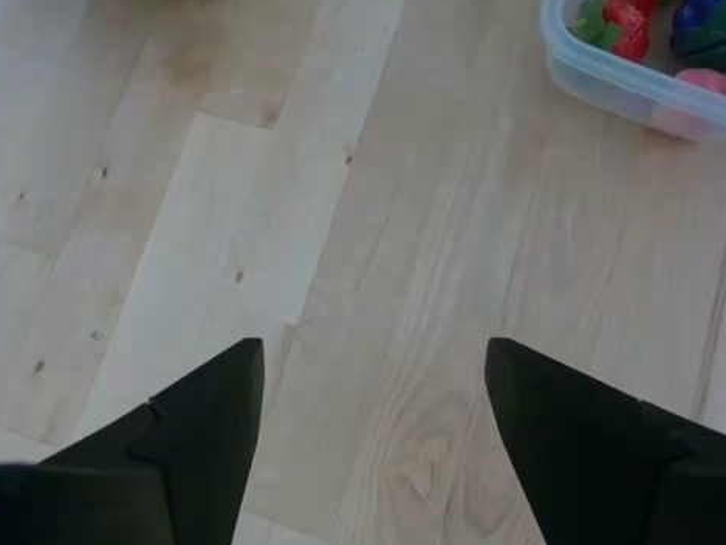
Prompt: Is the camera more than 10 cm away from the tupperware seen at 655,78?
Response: yes

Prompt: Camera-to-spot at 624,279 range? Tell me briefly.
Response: 24.9 cm from the camera.

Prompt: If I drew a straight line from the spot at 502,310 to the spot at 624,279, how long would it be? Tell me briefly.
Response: About 6.0 cm apart.

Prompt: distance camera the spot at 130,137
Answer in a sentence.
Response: The depth is 27.6 cm.

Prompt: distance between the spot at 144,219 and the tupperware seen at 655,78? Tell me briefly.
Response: Roughly 25.2 cm in a straight line.

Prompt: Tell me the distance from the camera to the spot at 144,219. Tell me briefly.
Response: Depth: 26.6 cm.

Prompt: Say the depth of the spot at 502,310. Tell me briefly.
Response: Estimated at 24.9 cm.

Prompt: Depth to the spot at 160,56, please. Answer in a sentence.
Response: The depth is 28.4 cm.

